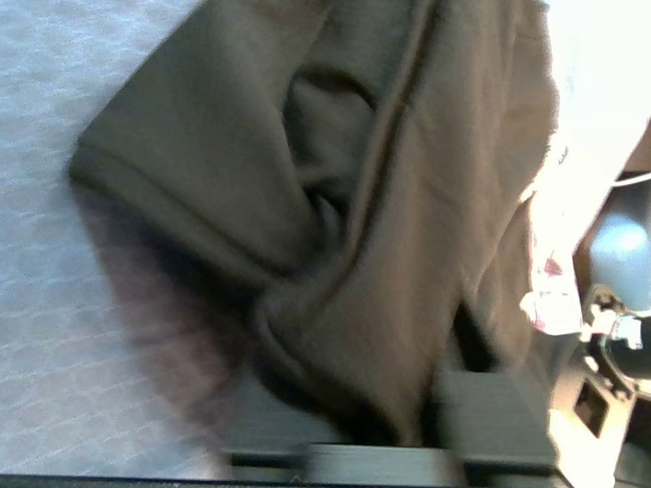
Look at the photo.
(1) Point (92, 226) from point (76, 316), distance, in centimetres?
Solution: 2.2 cm
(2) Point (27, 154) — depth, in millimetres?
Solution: 94 mm
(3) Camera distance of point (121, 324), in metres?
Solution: 0.114 m
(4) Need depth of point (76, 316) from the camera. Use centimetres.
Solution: 10.6 cm
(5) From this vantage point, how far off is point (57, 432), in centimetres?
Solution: 10.5 cm
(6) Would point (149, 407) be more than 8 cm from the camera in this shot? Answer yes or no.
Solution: Yes
